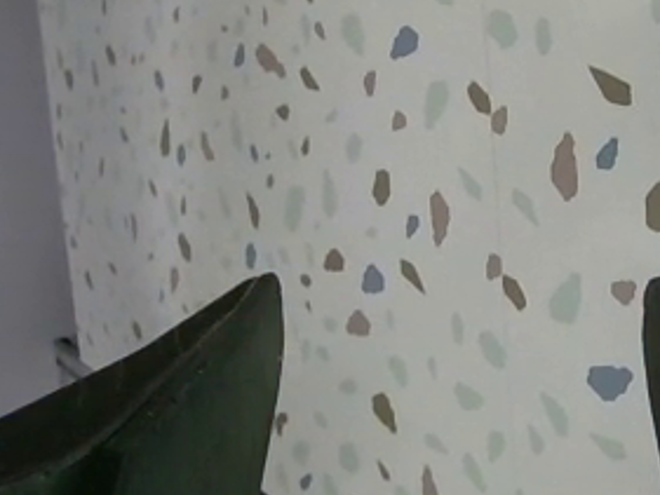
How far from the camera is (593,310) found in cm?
27.7

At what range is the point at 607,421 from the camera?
0.280 metres

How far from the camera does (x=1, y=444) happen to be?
86mm

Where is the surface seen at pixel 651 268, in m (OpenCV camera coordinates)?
(0.091, 0.006, 0.253)

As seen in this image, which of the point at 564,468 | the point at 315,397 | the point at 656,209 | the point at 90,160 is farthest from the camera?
the point at 90,160

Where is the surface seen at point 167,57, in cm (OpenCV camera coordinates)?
(-9.4, -11.2, 55.6)

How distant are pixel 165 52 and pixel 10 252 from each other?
1.204 feet

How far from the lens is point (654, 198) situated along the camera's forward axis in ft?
0.813

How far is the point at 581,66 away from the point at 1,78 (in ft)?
2.216

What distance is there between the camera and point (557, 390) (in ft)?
0.979

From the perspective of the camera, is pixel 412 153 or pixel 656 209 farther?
pixel 412 153

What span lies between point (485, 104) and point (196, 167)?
27.0cm

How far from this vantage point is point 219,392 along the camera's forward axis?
0.113 metres

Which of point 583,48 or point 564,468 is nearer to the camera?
point 583,48

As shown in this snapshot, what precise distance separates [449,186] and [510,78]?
53 mm

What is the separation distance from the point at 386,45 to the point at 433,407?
0.142 m

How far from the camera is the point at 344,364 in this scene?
426mm

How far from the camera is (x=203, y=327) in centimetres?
12.1

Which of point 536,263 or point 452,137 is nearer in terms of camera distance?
point 536,263

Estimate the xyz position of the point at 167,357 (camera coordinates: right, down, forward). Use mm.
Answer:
(-18, 12, 110)

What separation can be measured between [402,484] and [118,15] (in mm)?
378

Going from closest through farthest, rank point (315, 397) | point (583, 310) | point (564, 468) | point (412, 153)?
point (583, 310), point (564, 468), point (412, 153), point (315, 397)

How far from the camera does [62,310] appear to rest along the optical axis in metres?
0.884
